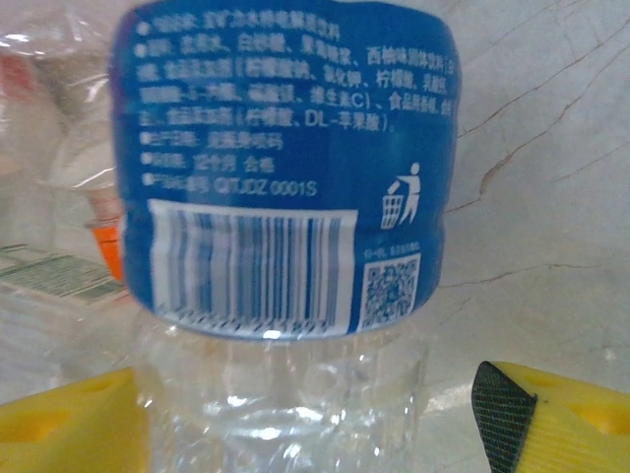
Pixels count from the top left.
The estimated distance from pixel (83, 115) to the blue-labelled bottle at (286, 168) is 117 millimeters.
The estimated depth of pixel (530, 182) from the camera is 92 millimeters.
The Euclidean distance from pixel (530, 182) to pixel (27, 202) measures 190 millimeters.
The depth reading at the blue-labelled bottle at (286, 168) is 52 millimeters.
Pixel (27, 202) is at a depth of 166 millimeters.
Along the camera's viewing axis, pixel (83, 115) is 134 millimeters out.
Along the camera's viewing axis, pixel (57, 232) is 162 millimeters out.
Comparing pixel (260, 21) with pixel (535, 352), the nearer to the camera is pixel (260, 21).
